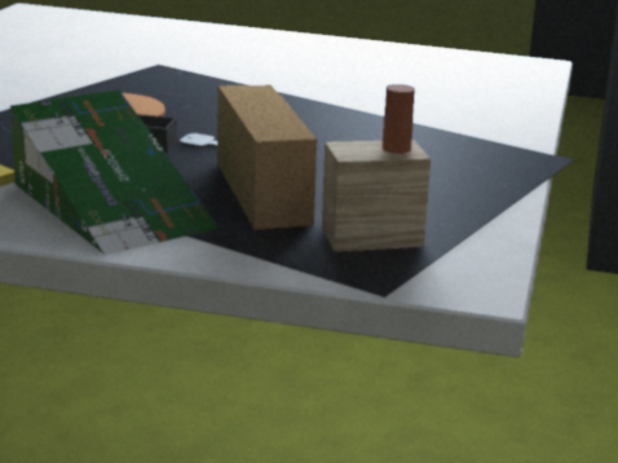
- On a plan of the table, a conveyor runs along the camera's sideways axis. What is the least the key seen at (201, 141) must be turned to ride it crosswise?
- Roughly 68°.
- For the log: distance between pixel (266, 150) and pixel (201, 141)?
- Roughly 8 inches.
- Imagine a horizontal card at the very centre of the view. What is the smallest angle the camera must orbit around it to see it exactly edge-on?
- Roughly 23°.
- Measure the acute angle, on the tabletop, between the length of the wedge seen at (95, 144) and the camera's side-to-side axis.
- Roughly 55°.
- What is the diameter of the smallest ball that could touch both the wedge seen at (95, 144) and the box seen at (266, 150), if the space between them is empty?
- Roughly 1 inch.
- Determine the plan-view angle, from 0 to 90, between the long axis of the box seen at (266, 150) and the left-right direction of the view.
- Roughly 75°.
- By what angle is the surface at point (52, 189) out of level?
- Roughly 90°.
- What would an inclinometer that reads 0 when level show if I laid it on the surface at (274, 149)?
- Roughly 90°.
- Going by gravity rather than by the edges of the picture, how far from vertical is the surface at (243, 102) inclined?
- Roughly 90°.
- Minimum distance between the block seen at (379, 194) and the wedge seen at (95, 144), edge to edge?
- Roughly 3 inches.
